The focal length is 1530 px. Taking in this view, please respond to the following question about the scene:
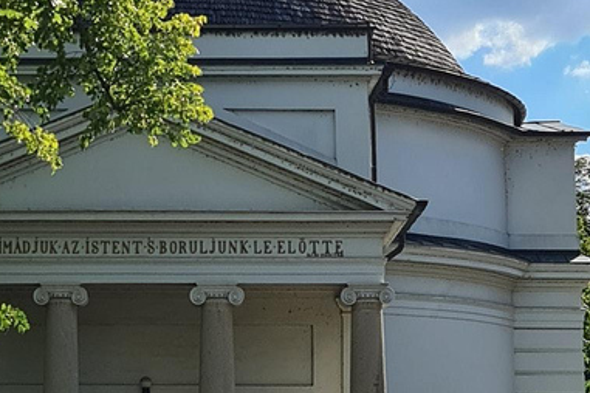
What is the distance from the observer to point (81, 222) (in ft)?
69.8

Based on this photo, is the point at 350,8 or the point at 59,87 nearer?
the point at 59,87

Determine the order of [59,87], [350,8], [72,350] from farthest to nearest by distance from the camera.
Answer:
[350,8] > [72,350] > [59,87]

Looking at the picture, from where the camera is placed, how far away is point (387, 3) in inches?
1277

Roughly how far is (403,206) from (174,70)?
6.91 meters

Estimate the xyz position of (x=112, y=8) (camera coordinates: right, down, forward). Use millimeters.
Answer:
(-1803, -1857, 15064)

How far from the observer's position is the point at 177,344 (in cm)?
2451

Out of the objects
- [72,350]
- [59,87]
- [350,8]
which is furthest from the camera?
[350,8]

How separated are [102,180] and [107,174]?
0.12 m

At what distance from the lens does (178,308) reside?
80.1 feet

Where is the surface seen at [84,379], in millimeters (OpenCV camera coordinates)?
(-3377, 2944, 24265)

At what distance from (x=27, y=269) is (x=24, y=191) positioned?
113 centimetres

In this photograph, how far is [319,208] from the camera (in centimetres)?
2156

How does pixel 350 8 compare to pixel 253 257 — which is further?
pixel 350 8

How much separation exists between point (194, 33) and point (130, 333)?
955cm

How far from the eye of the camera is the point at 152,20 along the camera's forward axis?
15373 millimetres

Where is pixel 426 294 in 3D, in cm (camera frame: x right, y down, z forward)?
(245, 183, 2856)

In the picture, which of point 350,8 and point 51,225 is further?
point 350,8

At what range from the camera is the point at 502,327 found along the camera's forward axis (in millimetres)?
30341

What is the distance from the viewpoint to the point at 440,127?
30.5 metres

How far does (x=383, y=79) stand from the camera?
28.0 metres

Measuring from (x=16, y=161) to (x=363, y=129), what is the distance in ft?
20.7

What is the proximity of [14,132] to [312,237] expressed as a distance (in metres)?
7.21
